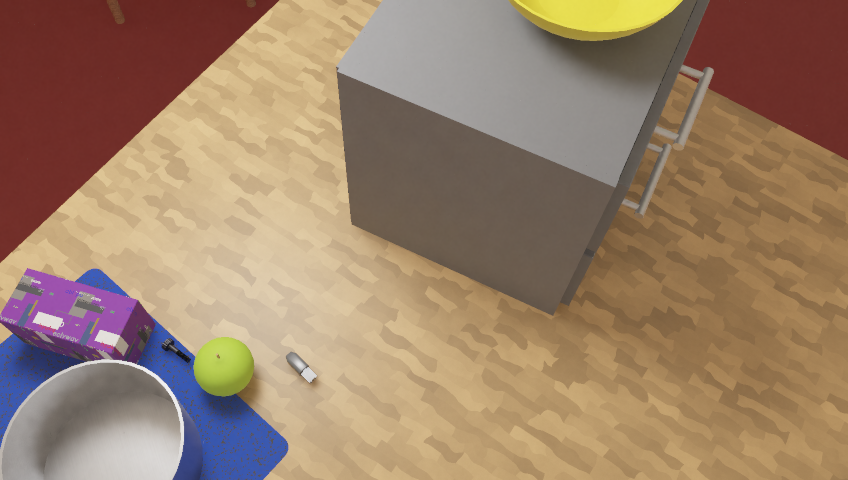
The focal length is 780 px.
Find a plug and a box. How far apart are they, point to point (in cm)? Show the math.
Plug: pixel (301, 367), depth ≈ 86.3 cm
Box: pixel (76, 319), depth ≈ 81.8 cm
Gap in the image plane ≈ 23.6 cm
Depth gap = 86.3 − 81.8 = 4.5 cm
Total distance = √(gap in the image plane² + depth gap²) = √(23.6² + 4.5²) = 24.0 cm
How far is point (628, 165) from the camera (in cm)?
68.7
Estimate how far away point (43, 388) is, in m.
0.76
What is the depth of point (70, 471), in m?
0.81
